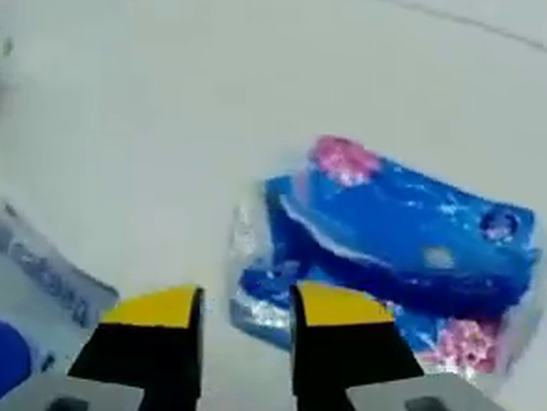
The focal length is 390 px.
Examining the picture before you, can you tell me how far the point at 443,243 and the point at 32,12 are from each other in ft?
1.484

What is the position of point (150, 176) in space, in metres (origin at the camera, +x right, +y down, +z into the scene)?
(-0.070, -0.015, 0.219)

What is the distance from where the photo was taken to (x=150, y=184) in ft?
0.713

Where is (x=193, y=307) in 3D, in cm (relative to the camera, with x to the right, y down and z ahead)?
(-2.0, 2.7, 9.9)

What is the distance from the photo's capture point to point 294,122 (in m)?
0.235

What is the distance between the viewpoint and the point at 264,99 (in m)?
0.247

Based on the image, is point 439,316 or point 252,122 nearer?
point 439,316

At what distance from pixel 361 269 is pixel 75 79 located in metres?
0.252

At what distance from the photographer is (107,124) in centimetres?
24.3

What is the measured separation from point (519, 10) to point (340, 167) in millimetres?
268

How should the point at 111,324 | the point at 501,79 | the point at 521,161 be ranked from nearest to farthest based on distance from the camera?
the point at 111,324, the point at 521,161, the point at 501,79

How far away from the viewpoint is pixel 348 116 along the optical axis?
0.768ft

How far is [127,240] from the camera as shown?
0.651 feet

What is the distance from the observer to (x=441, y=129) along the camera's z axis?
8.84 inches

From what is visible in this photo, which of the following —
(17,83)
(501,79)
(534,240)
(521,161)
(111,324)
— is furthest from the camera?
(17,83)

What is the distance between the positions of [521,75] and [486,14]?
3.31 inches

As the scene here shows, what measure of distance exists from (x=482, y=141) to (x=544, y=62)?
119 millimetres

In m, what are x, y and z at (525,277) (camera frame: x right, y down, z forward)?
(0.102, 0.035, 0.137)

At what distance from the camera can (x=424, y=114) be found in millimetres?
231

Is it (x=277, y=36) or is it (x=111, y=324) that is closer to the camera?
(x=111, y=324)

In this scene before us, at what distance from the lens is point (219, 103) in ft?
0.809

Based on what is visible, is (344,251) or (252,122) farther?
(252,122)

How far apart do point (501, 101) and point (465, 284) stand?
150 mm
